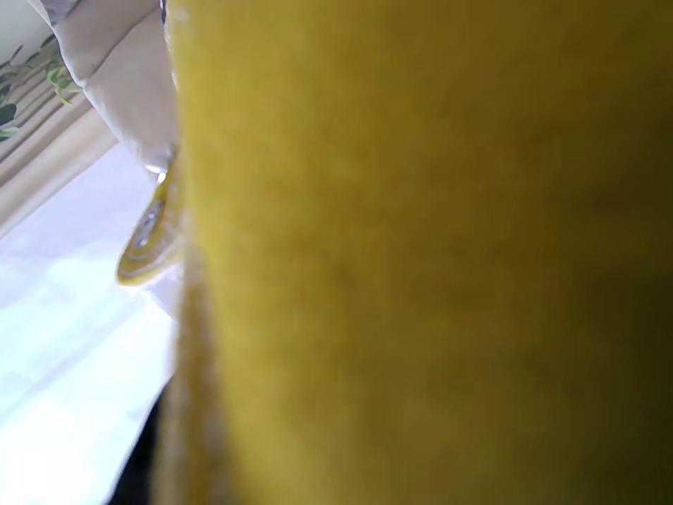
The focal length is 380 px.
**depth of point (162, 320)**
Its depth is about 585 mm.

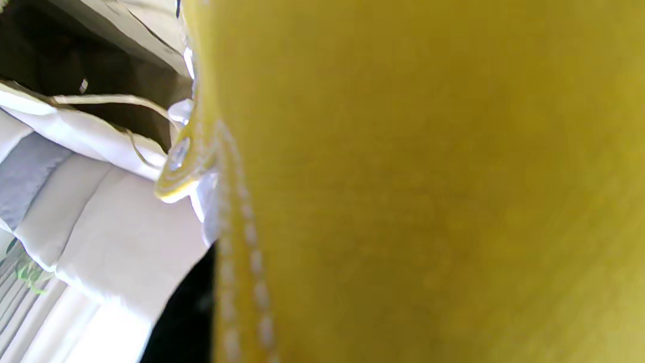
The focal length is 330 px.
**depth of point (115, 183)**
Its depth is about 608 mm.

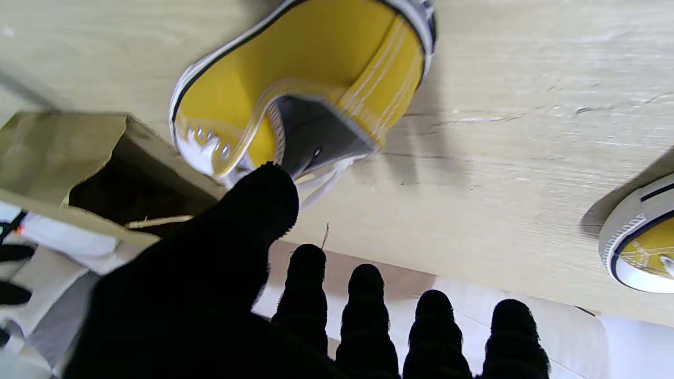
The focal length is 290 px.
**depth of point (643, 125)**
Its depth is about 142 mm.

